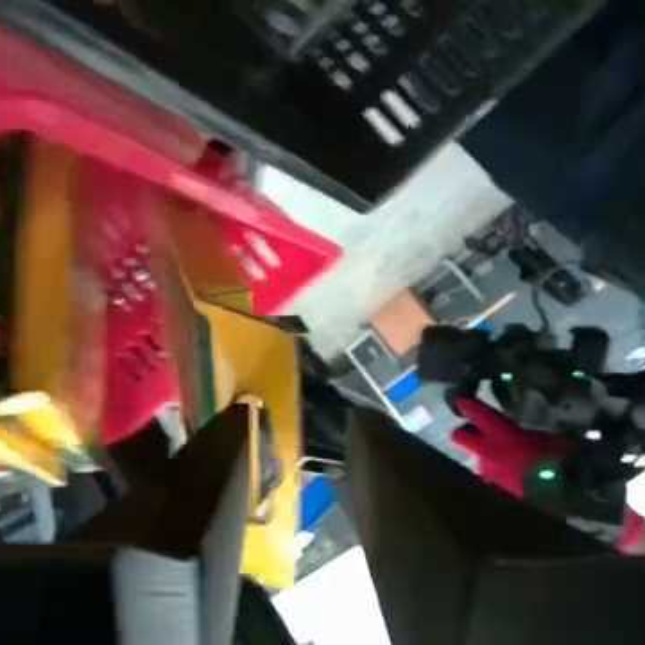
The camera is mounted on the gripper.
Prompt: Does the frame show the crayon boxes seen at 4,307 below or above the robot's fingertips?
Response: above

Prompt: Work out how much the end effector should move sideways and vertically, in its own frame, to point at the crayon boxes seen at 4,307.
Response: 54 mm to the left, then 22 mm up

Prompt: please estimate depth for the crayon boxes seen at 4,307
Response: 107 mm

